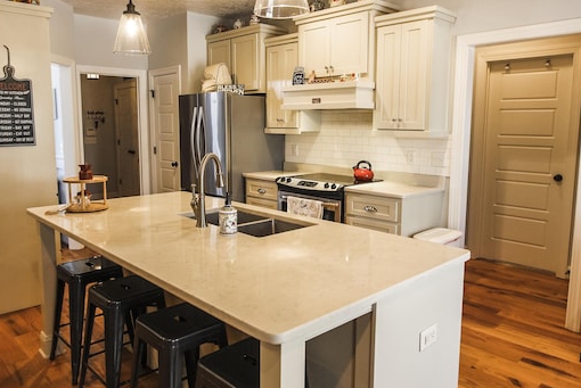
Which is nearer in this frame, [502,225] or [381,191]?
[381,191]

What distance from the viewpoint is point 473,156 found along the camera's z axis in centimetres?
478

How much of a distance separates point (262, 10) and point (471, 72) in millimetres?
2305

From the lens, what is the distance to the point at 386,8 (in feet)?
12.3

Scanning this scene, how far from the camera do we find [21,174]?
3.35 m

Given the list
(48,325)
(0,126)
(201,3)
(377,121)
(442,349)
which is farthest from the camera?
(201,3)

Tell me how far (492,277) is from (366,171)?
1611 millimetres

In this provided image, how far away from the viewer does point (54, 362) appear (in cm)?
269

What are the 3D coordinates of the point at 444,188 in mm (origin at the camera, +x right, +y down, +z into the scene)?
(1264, -49, 3772)

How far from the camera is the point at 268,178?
4.38 m

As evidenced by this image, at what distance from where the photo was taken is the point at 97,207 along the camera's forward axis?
2.62 m

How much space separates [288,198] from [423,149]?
1223 mm

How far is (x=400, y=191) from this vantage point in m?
3.52

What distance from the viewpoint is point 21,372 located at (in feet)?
8.44

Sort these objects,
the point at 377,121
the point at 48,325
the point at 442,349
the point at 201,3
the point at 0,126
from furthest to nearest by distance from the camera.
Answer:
the point at 201,3
the point at 377,121
the point at 0,126
the point at 48,325
the point at 442,349

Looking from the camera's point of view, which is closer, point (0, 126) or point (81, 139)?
point (0, 126)

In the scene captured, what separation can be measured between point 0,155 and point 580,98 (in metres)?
4.75

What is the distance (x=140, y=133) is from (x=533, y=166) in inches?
177

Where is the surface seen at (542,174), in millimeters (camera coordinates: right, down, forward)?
(2399, -188, 4399)

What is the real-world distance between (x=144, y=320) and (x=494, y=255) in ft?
13.2

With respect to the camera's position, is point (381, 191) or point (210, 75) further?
point (210, 75)

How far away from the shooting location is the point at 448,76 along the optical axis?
3614mm

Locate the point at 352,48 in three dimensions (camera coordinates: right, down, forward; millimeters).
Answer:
(521, -1228, 3800)
